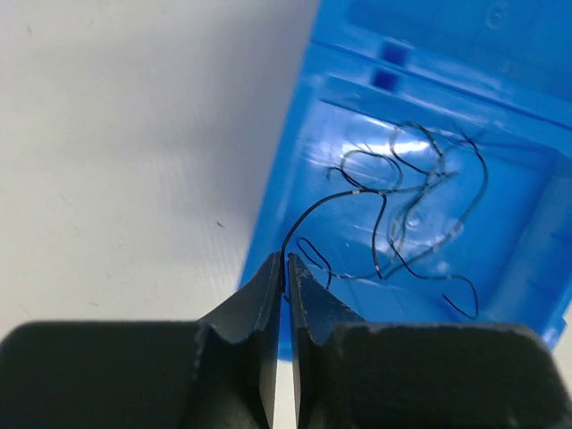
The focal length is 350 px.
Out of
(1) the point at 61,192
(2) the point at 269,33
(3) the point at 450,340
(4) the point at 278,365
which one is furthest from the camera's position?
(4) the point at 278,365

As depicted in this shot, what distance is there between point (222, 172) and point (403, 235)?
0.151 metres

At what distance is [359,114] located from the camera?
25.1 cm

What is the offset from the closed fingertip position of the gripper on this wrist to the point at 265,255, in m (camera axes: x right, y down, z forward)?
(-0.009, 0.000, 0.019)

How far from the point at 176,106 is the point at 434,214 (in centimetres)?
21.2

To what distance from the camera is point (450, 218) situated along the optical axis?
278mm

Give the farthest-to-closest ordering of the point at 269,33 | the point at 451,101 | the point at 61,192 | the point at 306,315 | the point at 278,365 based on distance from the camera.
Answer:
the point at 278,365 → the point at 61,192 → the point at 269,33 → the point at 451,101 → the point at 306,315

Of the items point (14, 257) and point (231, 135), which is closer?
point (231, 135)

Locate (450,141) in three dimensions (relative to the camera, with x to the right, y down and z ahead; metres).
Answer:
(0.121, -0.058, 0.259)

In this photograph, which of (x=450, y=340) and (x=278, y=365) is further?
(x=278, y=365)

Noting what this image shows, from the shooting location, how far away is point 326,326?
0.242 ft

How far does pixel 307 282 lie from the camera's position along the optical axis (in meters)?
0.106

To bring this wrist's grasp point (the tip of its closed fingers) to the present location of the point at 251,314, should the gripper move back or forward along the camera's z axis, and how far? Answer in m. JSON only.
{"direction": "back", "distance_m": 0.066}

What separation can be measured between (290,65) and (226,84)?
47mm

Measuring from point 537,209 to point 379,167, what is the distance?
0.133 meters

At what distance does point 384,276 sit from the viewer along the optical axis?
290 millimetres

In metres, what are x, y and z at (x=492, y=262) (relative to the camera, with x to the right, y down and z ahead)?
(0.170, 0.035, 0.289)

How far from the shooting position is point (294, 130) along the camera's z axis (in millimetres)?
152

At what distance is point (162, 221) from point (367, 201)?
16.1 cm

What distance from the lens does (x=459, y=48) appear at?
243 millimetres

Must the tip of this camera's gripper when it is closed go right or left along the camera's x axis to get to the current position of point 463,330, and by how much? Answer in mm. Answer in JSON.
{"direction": "right", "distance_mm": 18}

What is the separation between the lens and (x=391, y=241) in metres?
0.282

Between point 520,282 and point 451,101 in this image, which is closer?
point 451,101

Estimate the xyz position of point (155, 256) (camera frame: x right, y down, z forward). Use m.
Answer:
(-0.107, 0.030, 0.283)

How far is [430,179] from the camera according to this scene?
268mm

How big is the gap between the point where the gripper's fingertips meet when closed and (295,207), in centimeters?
12.3

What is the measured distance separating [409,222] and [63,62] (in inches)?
10.96
